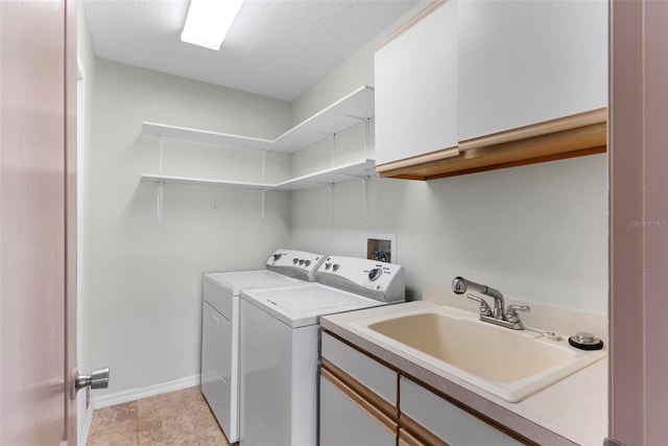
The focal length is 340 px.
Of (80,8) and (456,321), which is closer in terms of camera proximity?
(456,321)

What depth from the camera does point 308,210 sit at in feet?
9.60

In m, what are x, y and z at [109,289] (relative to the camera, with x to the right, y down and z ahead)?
(-1.62, 0.48, 2.44)

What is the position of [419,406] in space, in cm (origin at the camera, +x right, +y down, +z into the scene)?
(25, 54, 98)

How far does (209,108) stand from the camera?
2811mm

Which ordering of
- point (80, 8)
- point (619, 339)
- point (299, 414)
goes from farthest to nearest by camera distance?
point (80, 8)
point (299, 414)
point (619, 339)

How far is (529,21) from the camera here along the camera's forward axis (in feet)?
3.33

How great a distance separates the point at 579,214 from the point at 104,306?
9.41 ft

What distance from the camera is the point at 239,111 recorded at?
9.66 ft

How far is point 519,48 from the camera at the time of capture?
1.04 metres

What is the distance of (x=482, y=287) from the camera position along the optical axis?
1.33m

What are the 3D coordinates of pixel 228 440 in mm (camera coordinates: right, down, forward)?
(-641, 1313, 2043)

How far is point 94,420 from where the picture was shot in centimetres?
224

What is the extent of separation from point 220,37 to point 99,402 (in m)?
2.58

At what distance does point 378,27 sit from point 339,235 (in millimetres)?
1372

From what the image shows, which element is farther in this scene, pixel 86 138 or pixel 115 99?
pixel 115 99

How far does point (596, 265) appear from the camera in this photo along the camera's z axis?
1.15 meters

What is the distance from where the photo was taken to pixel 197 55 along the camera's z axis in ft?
7.82

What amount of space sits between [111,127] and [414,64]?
2200mm

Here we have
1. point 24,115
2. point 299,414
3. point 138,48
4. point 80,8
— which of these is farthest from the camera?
point 138,48

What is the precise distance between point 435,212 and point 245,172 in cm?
182

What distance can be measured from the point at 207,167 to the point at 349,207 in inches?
49.8
